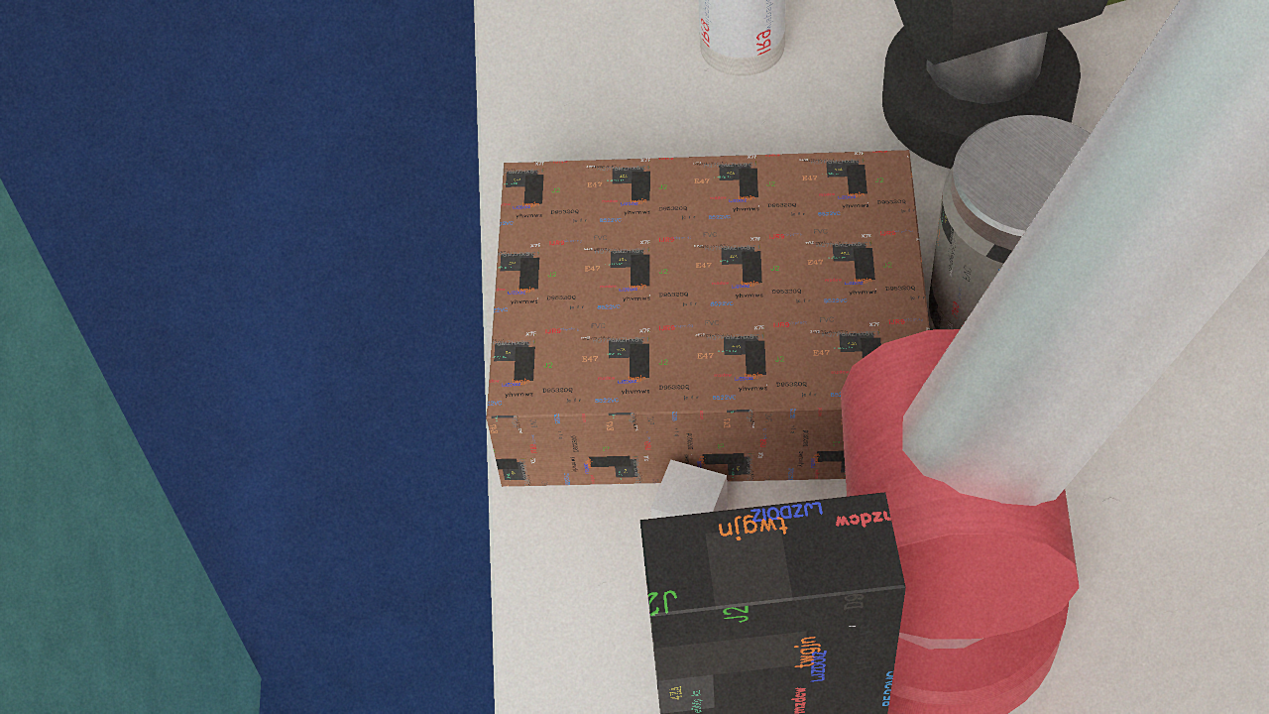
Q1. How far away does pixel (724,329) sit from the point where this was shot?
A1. I'd estimate 839mm.

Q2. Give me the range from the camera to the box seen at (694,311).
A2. The box seen at (694,311) sits about 846mm away.

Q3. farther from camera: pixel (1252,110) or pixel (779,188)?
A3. That's pixel (779,188).

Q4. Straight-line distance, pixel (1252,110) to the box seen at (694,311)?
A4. I get 381mm.

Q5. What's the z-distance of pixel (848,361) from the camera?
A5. I'd say 824mm.

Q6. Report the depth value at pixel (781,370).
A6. The camera is 823mm from pixel (781,370).

